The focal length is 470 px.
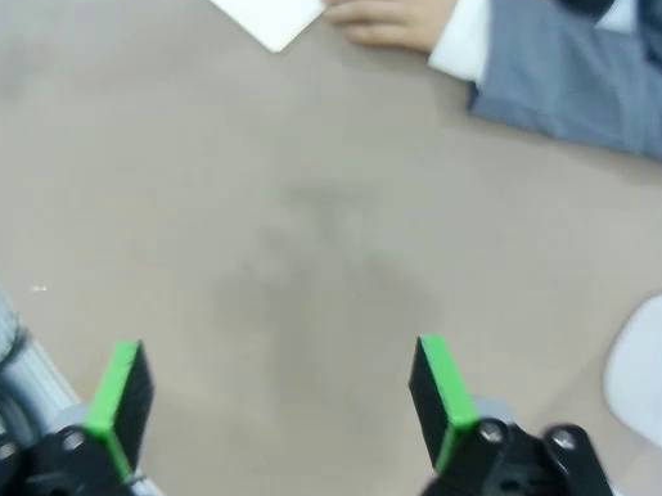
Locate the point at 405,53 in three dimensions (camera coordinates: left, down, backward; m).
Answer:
(-0.064, -0.165, -0.370)

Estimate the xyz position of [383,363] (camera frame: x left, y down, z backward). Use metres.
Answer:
(-0.044, 0.096, -0.379)

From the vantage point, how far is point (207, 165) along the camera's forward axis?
375mm

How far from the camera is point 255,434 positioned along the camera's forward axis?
382 millimetres

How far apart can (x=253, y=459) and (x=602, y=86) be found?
0.434m

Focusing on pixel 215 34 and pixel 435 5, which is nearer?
pixel 435 5

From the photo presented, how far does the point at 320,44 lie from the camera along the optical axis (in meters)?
0.370

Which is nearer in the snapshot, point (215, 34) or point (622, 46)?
point (622, 46)

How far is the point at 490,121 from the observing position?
1.221ft

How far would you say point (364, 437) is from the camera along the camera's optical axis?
1.250 ft

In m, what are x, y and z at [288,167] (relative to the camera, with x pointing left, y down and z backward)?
(0.034, -0.065, -0.374)

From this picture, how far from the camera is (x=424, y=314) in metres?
0.377

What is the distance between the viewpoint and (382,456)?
1.251ft

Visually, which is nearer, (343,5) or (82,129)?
(343,5)

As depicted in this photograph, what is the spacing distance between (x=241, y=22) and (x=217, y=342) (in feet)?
0.905

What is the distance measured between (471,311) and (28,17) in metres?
0.519

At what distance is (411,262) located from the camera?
1.234 ft

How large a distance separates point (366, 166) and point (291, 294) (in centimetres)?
12.1

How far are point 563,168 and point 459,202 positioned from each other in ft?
0.341

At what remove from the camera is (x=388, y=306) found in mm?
378

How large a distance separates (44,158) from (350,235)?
11.54 inches
